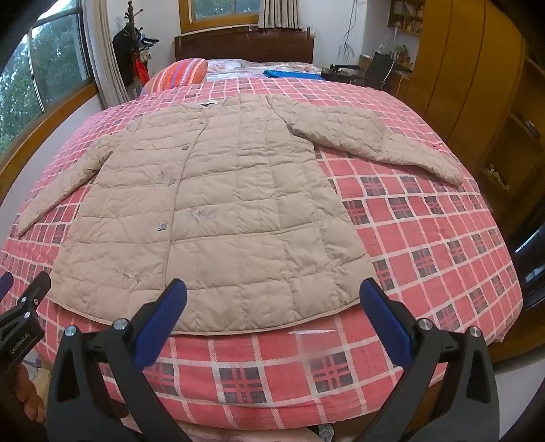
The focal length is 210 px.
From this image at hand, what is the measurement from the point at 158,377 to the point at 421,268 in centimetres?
34.3

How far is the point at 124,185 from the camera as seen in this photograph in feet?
0.984

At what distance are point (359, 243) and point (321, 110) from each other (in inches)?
13.92

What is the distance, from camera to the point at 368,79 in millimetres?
1624

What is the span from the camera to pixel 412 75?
3.749ft

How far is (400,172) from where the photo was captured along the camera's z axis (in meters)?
0.333

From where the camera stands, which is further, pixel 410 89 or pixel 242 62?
pixel 242 62

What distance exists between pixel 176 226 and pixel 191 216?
25mm

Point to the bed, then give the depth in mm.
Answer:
[425,245], 241 mm

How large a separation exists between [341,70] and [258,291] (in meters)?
2.479

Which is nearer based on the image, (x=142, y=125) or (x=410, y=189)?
(x=410, y=189)

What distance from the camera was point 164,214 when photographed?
0.267 m

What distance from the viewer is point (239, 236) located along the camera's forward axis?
249 mm

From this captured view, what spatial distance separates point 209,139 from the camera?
37.2 cm

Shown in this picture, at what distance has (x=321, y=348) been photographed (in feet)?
0.571

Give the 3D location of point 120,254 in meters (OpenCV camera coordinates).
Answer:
(-0.208, 0.043, 0.226)

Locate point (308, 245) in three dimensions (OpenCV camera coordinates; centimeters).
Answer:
(4.1, 2.7, 24.2)

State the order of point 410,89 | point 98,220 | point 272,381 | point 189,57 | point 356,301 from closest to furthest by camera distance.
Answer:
point 272,381 < point 356,301 < point 98,220 < point 410,89 < point 189,57
